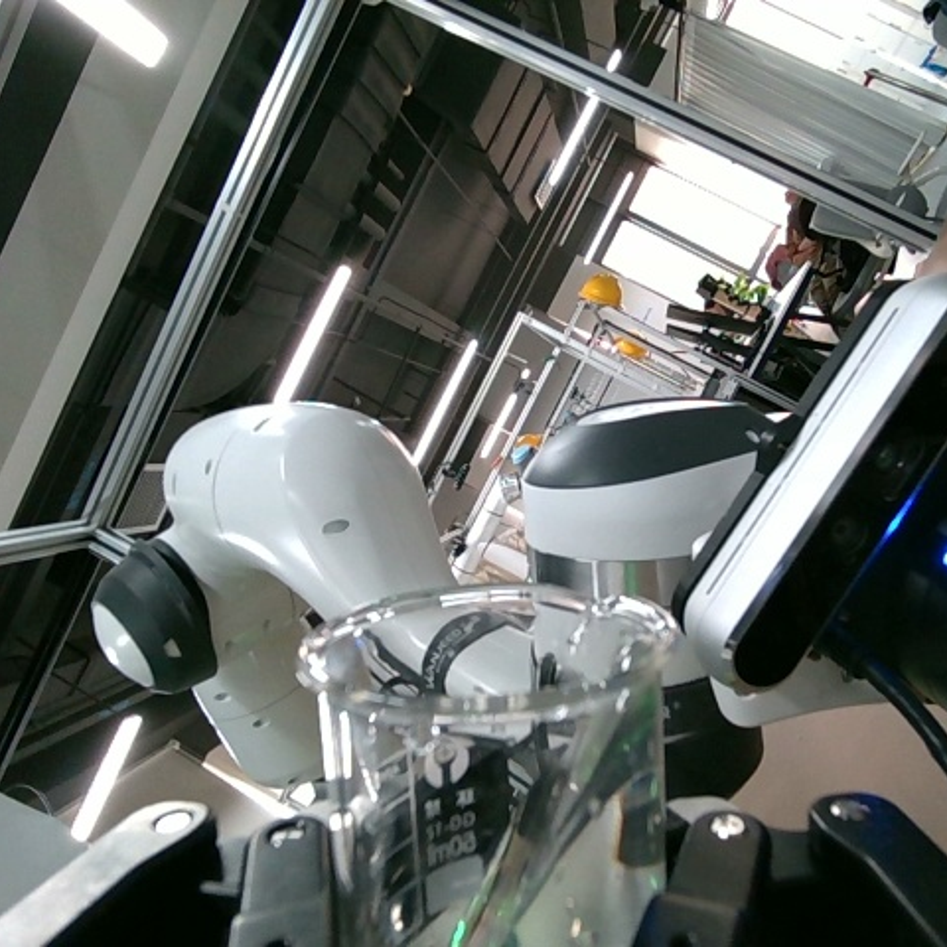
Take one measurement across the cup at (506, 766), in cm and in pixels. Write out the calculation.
Physical span ≈ 4.5 cm
Edge pixels: (326, 766), (661, 766)
Span in the image = 661 - 326 = 335 px
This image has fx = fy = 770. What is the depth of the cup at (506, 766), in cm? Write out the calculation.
Distance from the camera = focal length · physical span / span in the image = 770 · 4.5 / 335 = 10.3 cm
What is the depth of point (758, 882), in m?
0.096
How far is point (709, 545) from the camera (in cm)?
16.0
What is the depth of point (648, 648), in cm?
11.5
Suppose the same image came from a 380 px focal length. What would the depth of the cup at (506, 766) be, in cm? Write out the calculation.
Distance from the camera = focal length · physical span / span in the image = 380 · 4.5 / 335 = 5.1 cm
